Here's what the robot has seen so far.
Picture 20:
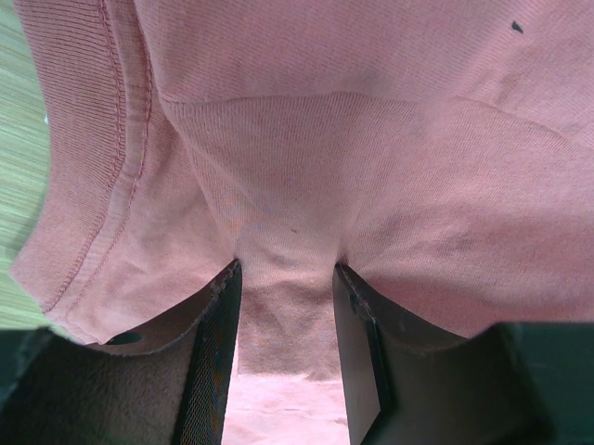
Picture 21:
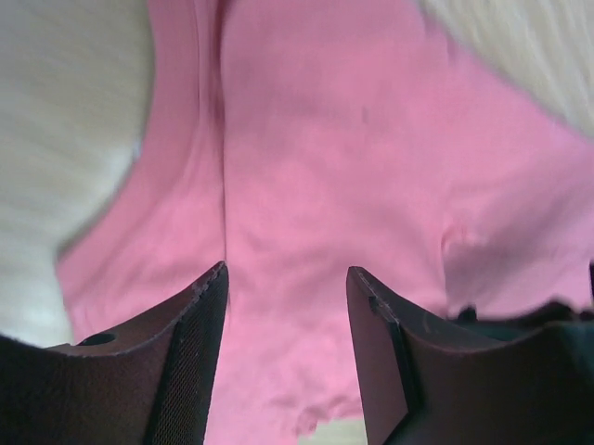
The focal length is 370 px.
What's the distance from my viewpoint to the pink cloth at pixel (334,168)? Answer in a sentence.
From where the picture was taken, the pink cloth at pixel (334,168) is about 23.0 centimetres away.

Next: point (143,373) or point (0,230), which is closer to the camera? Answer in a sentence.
Comparing how far point (143,373) and point (0,230) are from the camera, the nearer is point (143,373).

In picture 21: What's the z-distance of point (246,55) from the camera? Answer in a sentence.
From where the picture was taken, point (246,55) is about 17.6 centimetres away.

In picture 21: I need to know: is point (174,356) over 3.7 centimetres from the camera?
yes

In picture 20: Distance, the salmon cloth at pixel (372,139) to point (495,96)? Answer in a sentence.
The distance separating the salmon cloth at pixel (372,139) and point (495,96) is roughly 3.4 centimetres.

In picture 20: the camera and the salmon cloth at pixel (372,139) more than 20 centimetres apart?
no

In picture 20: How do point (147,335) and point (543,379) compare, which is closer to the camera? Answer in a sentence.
Of the two, point (147,335) and point (543,379), the one nearest the camera is point (543,379).

